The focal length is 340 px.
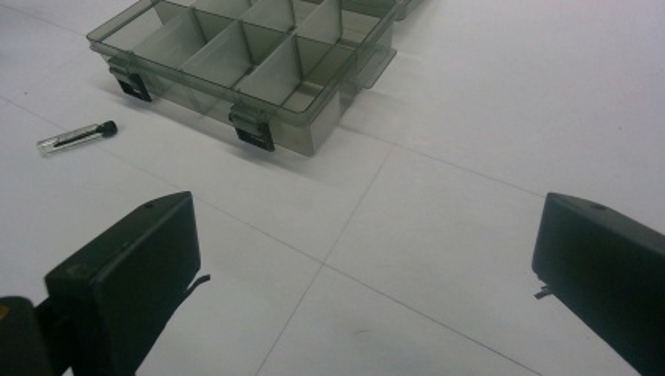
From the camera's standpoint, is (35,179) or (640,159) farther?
(35,179)

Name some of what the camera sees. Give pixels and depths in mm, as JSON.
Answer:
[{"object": "vial", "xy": [76, 137], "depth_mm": 247}, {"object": "box", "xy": [243, 60], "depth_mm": 263}]

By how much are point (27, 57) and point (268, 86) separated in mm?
263

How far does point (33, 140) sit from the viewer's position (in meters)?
0.255

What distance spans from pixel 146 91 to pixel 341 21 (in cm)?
15.8

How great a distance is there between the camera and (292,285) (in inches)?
7.05

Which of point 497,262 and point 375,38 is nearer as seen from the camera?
point 497,262

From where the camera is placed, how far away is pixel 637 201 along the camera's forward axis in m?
0.192

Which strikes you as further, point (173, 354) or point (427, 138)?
point (427, 138)

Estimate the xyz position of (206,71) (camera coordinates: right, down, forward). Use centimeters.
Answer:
(-8.7, -8.1, 23.6)

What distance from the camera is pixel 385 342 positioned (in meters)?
0.161

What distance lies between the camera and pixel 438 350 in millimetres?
157

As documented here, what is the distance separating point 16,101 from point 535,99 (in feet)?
1.345

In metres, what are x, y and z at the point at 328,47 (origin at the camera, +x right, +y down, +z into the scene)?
(-0.002, -0.093, 0.225)

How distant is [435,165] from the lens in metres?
0.216

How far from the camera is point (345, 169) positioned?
0.219 metres

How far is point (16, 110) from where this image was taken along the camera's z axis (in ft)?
0.902
